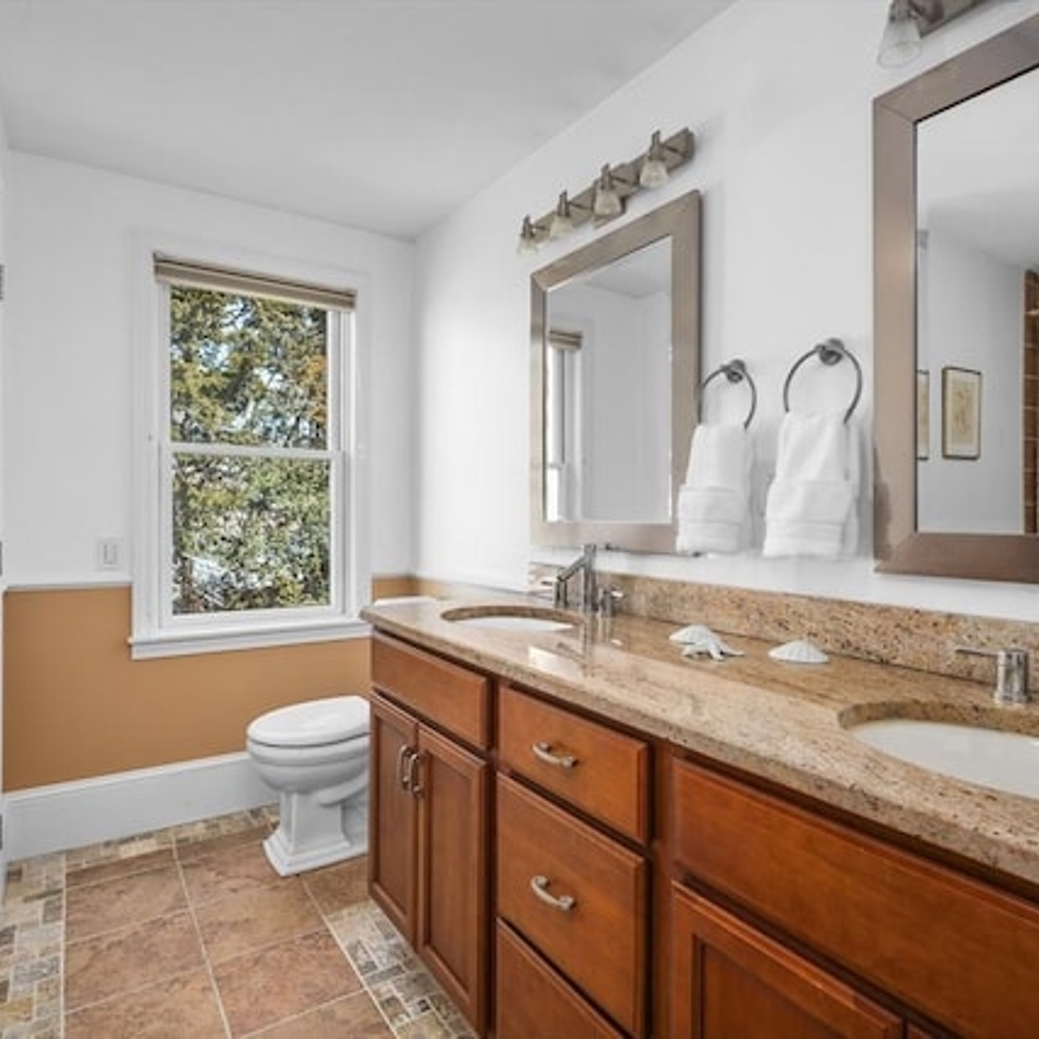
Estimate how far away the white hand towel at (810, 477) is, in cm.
143.1
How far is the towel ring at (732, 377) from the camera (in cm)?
170.7
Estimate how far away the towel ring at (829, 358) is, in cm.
148.5
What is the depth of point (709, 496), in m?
1.644
